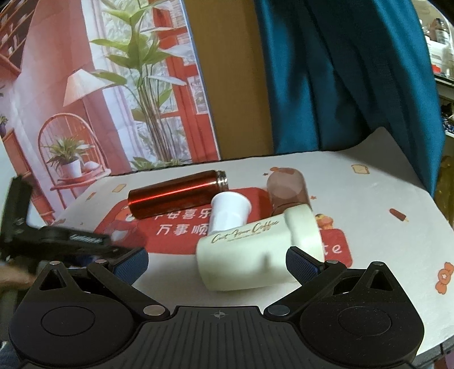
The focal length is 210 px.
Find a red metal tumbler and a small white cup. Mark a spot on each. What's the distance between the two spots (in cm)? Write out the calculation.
Red metal tumbler: at (175, 193), depth: about 40.2 cm
Small white cup: at (230, 213), depth: about 30.6 cm
Gap across the image: about 10.4 cm
Depth gap = 40.2 - 30.6 = 9.6 cm
Total distance = sqrt(gap across the image^2 + depth gap^2) = sqrt(10.4^2 + 9.6^2) = 14.2 cm
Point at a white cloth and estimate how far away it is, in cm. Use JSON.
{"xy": [383, 204], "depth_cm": 30.8}
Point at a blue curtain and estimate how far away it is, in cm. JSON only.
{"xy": [355, 71], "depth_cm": 30.9}
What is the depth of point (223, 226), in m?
0.29
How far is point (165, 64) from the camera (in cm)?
64.3
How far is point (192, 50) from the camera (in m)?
0.61
